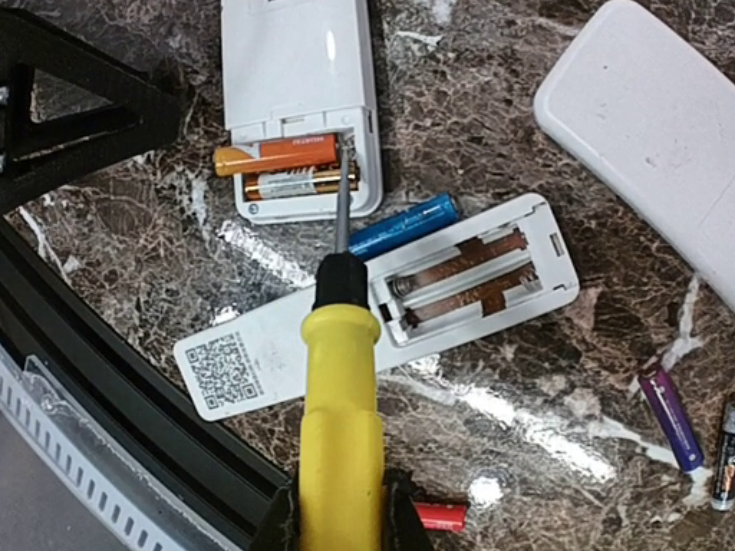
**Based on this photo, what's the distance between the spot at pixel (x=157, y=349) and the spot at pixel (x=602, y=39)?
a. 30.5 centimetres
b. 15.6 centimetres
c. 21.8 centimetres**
c

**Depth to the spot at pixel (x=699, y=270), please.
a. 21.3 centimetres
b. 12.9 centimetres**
b

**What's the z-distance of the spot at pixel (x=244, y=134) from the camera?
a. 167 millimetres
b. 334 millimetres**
a

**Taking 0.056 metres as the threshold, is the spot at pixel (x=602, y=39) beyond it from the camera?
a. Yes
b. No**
a

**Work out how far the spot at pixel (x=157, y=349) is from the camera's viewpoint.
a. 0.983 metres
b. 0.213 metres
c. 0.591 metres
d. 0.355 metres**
b

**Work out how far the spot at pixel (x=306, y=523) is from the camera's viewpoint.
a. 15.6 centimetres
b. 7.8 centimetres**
b

